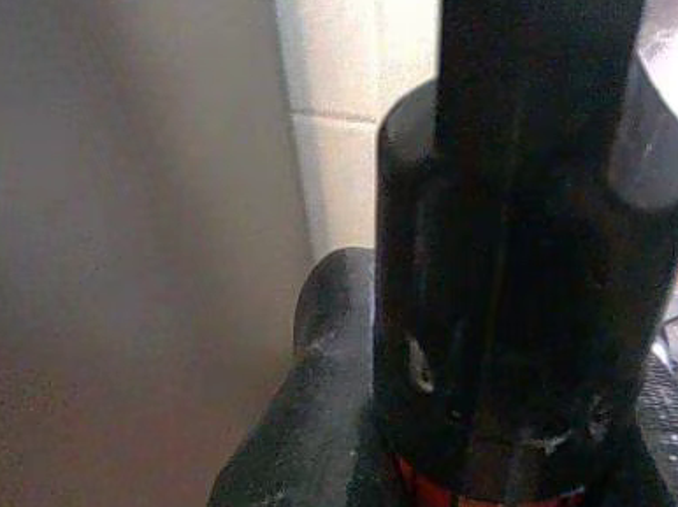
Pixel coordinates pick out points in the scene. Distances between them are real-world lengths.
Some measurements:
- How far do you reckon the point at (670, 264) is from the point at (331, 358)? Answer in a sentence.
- My estimate is 3.5 cm.
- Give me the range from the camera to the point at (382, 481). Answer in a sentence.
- Its depth is about 6.2 cm.
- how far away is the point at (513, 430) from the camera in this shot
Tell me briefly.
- About 5.9 cm from the camera.
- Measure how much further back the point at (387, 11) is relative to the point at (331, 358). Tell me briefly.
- About 72.9 cm further away.
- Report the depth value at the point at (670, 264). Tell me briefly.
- Approximately 5.3 cm.
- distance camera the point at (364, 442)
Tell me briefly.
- Depth: 6.4 cm.
